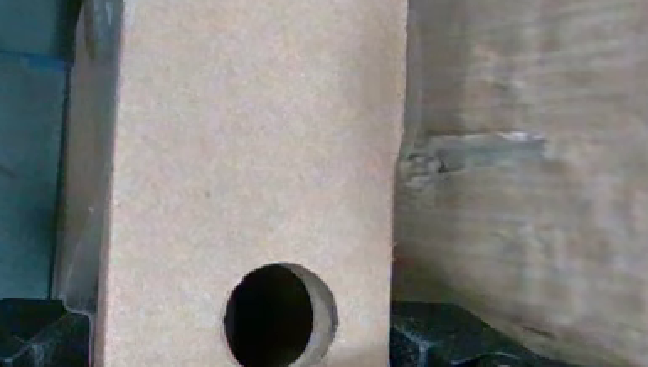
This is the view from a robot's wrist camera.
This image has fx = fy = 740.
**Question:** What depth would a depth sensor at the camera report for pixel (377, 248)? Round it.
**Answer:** 13 centimetres

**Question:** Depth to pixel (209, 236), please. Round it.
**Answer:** 12 centimetres

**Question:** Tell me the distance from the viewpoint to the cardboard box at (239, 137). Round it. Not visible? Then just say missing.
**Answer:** 12 centimetres

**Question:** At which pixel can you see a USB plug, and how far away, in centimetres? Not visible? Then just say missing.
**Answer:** missing

